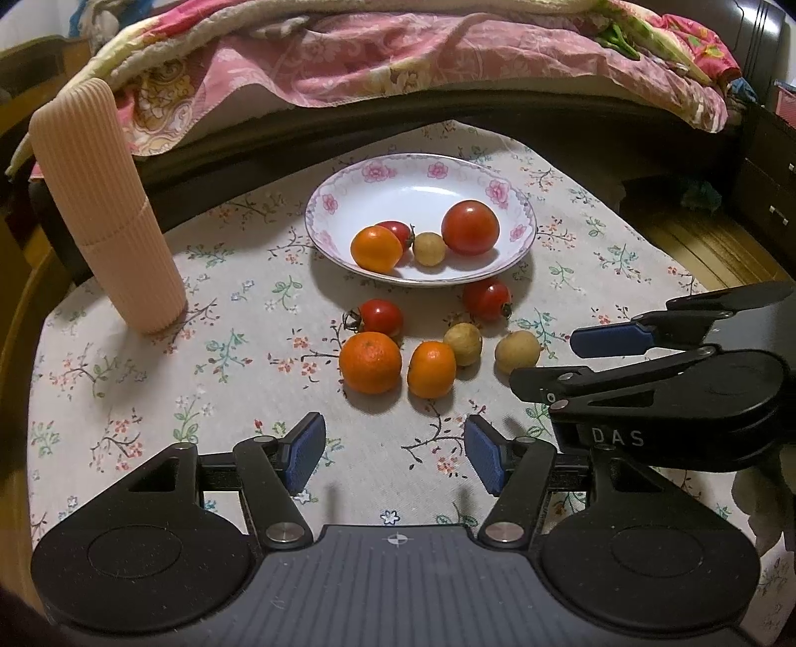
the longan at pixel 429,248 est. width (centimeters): 2.5
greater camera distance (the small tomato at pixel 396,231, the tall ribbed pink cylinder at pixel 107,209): small tomato
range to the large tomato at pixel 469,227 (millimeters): 257
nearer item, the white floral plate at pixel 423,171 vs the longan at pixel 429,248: longan
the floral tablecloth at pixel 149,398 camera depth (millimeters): 211
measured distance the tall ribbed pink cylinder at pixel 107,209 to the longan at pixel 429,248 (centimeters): 22.2
